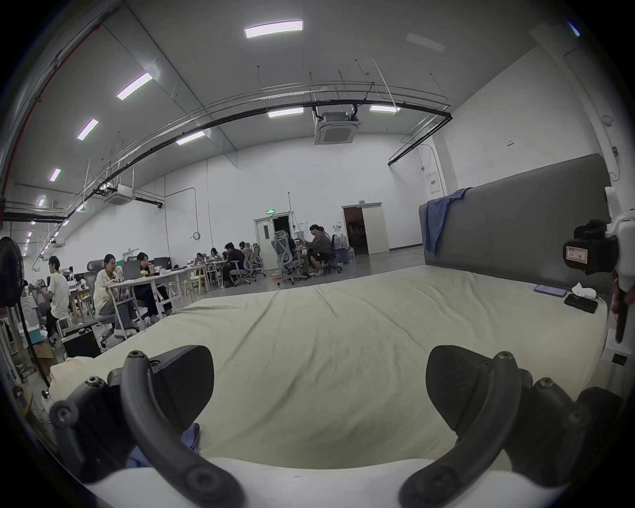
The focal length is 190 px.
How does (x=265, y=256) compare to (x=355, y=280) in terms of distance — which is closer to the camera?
(x=355, y=280)

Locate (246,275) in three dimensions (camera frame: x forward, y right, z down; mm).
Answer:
(5019, -1993, 580)

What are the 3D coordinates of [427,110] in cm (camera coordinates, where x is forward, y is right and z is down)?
(319.5, 268.6, -353.9)

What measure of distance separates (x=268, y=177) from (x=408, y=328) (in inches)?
299.02

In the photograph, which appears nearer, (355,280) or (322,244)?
(355,280)

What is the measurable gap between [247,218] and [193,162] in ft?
12.734

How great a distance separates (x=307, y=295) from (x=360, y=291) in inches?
12.86

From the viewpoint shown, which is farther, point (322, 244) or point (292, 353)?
point (322, 244)

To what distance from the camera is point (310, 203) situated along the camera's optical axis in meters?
7.141

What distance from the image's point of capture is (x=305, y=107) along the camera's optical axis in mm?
5016

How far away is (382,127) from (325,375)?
8794 millimetres

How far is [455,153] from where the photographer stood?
18.435ft

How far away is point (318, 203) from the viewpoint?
7.164 meters

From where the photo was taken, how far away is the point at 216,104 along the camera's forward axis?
3605 millimetres

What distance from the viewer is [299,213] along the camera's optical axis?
7138mm

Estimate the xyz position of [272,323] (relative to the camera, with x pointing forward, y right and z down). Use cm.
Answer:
(76.1, -19.4, 29.5)

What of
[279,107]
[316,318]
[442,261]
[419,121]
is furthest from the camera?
[419,121]

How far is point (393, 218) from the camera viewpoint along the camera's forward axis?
290.41 inches

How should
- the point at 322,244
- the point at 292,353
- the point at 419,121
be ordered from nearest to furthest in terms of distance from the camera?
the point at 292,353, the point at 322,244, the point at 419,121

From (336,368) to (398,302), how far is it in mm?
472

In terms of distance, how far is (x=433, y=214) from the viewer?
1.185m

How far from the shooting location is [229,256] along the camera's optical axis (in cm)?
460.5

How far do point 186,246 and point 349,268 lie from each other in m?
6.777
